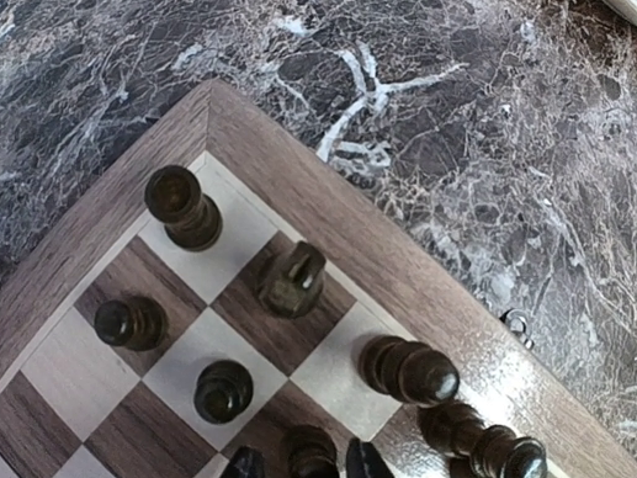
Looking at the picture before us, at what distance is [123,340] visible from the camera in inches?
3.49

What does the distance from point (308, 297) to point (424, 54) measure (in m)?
0.133

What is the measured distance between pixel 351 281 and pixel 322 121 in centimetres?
6.8

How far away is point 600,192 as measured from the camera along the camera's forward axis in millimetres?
167

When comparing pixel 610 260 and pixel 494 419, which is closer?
pixel 494 419

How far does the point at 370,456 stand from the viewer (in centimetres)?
8.3

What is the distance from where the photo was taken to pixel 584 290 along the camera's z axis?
0.513ft

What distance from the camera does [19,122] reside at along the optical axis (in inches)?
5.73

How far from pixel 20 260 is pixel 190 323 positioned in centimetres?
8.3

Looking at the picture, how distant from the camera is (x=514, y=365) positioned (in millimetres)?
122

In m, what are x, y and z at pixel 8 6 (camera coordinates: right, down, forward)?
(-0.162, -0.123, 0.157)

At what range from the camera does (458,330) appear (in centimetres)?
12.2

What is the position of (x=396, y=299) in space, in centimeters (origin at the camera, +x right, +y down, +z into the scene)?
(2.3, 1.8, 12.2)

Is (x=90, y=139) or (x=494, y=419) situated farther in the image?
(x=90, y=139)

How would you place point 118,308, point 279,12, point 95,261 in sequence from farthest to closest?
point 279,12 > point 95,261 > point 118,308

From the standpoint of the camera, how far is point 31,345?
10.7cm

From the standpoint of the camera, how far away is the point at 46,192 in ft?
0.464

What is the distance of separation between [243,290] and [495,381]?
8.3 cm

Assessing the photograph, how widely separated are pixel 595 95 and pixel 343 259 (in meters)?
0.168

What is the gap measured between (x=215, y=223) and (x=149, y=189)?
2.7cm

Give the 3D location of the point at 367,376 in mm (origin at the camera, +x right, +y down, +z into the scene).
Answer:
(14, 38, 113)

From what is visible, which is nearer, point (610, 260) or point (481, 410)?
point (481, 410)

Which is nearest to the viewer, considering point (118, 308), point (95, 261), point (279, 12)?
point (118, 308)
